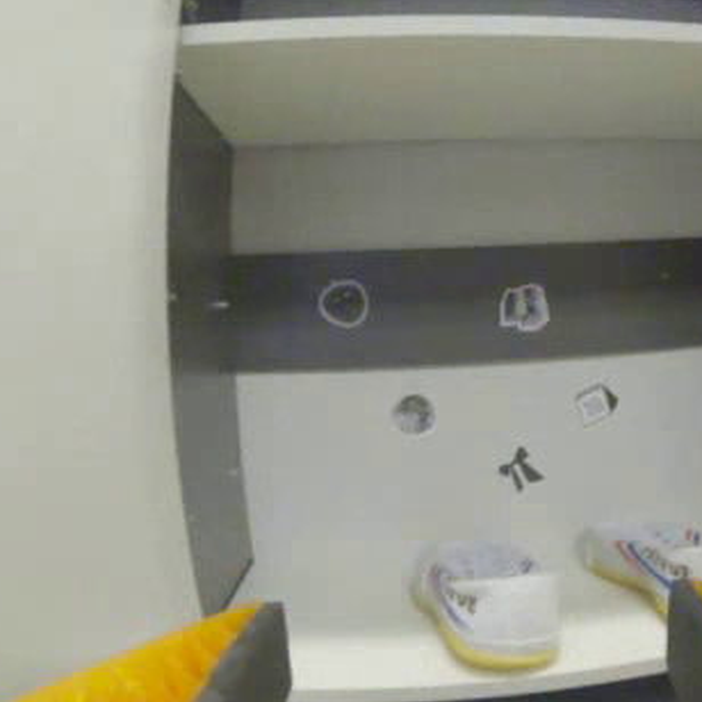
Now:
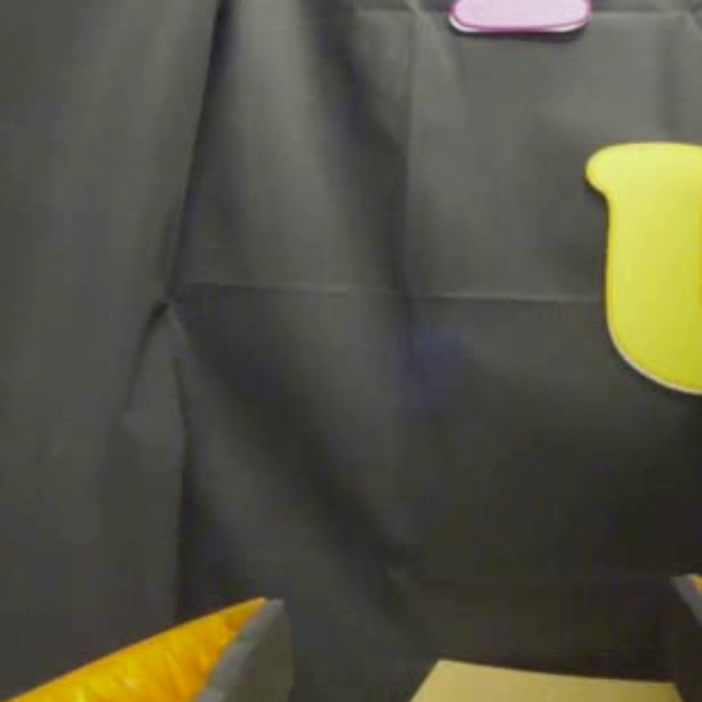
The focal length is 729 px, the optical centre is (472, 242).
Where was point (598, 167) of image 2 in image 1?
hidden
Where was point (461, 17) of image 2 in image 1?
hidden
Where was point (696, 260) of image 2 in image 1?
hidden
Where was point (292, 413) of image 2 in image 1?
out of view
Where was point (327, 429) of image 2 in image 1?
out of view
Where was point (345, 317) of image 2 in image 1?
out of view
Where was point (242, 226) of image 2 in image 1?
out of view
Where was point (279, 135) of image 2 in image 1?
out of view
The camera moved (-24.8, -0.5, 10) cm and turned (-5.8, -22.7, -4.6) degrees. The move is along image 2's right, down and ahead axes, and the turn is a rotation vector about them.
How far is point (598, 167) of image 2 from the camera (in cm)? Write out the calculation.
Same point in image 1: hidden, so can't triangulate
Depth by eye: about 98.1 cm
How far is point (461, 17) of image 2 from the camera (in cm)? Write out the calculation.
Same point in image 1: hidden, so can't triangulate
Depth by eye: about 112.6 cm
